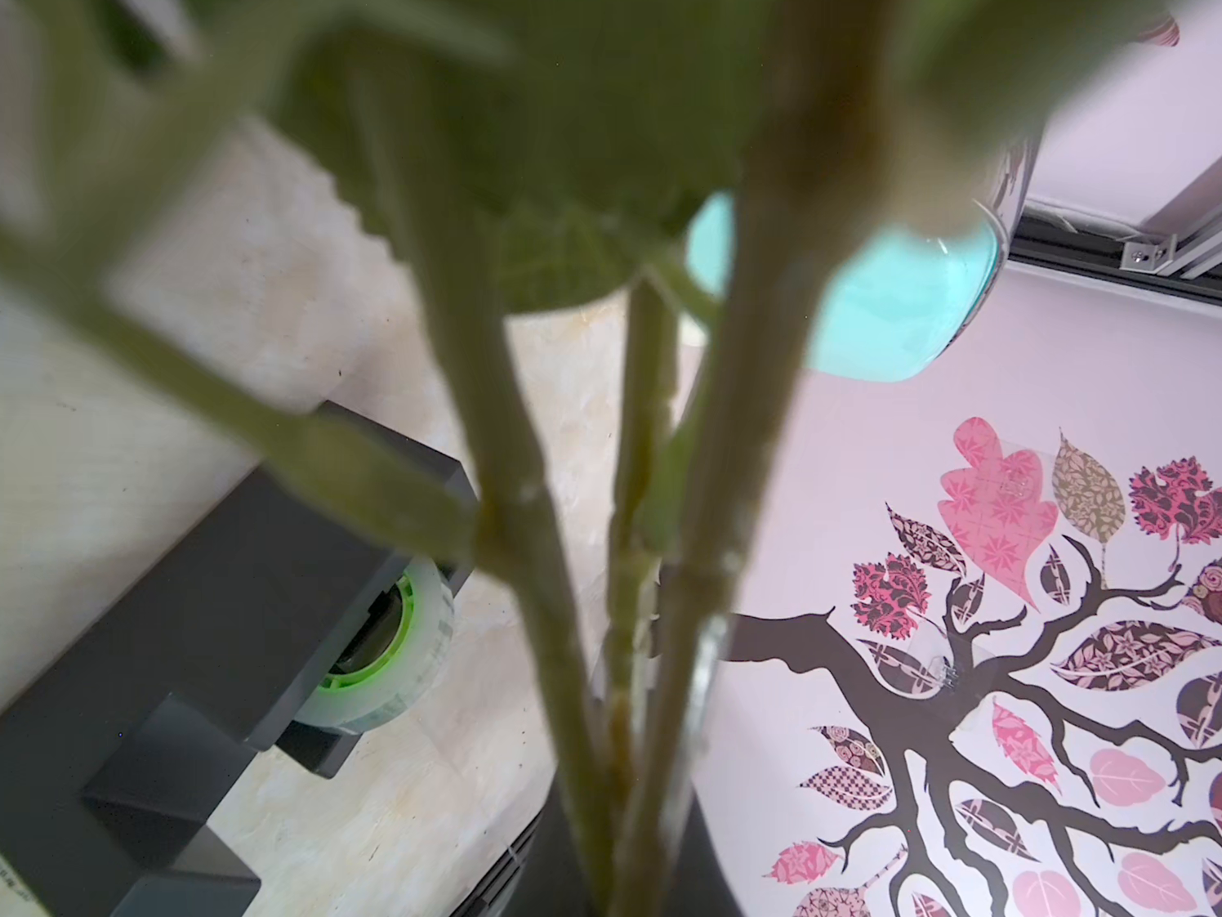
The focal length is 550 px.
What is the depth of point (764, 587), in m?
0.66
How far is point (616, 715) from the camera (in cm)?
7.3
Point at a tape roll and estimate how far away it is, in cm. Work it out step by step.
Location: (385, 673)
Endpoints: (359, 637), (427, 688)
Apparent span = sqrt((427 - 359)^2 + (688 - 637)^2) = 85 px
Physical span: about 2.2 cm
Distance from the camera = focal length * physical span / apparent span = 550 * 2.2 / 85 = 14.2 cm
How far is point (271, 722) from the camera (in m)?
0.12
